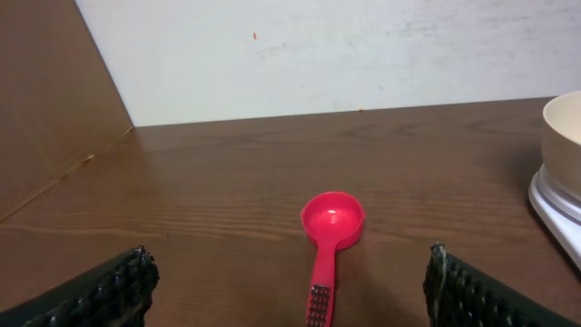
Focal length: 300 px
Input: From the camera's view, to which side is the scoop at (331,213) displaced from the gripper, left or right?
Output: Right
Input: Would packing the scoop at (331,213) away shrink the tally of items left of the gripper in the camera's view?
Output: No
